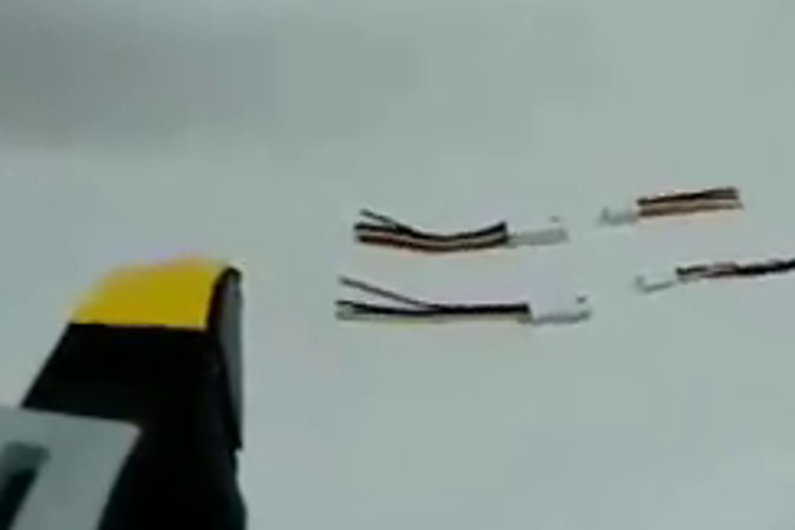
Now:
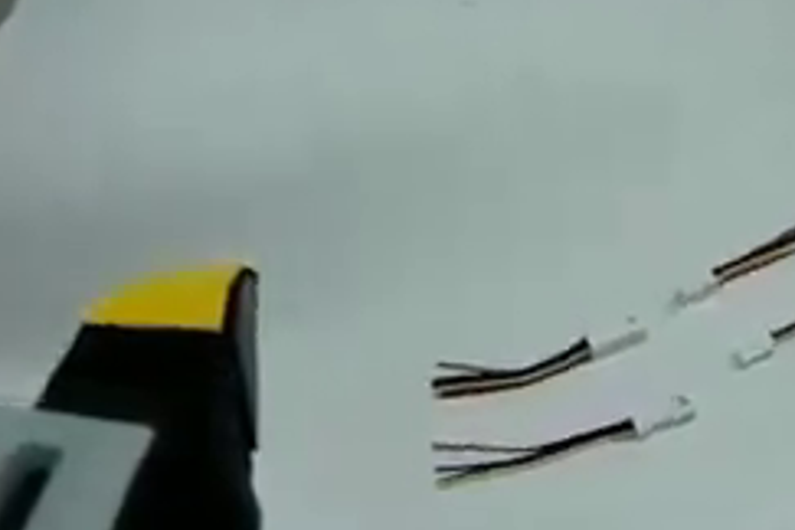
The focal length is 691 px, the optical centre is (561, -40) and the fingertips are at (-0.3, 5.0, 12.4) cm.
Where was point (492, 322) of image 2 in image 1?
[424, 190]
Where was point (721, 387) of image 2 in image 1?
[621, 302]
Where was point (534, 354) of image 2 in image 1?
[454, 227]
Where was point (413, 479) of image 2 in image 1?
[317, 305]
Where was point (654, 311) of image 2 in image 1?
[579, 220]
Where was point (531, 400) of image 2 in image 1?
[441, 265]
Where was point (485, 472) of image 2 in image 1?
[383, 316]
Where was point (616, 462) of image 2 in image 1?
[510, 340]
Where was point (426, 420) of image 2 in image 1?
[339, 255]
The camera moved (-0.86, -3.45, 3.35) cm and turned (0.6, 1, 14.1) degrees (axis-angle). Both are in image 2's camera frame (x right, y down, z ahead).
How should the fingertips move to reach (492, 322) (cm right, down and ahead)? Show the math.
Same point in image 1: (424, 190)
Lens distortion: too large to triangulate
Depth by eye ≈ 27.6 cm
Right of the camera ≈ -3.1 cm
Down from the camera ≈ 16.1 cm
Offset = (right, down, depth) − fingertips = (-3.1, 16.1, 27.6) − (-0.3, 5.0, 12.4) = (-2.8, 11.1, 15.2) cm
Between the fingers? no
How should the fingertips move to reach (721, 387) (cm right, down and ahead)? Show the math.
Same point in image 1: (621, 302)
Lens distortion: too large to triangulate
Depth by eye ≈ 23.6 cm
Right of the camera ≈ 6.5 cm
Down from the camera ≈ 17.3 cm
Offset = (right, down, depth) − fingertips = (6.5, 17.3, 23.6) − (-0.3, 5.0, 12.4) = (6.8, 12.3, 11.2) cm
Between the fingers? no
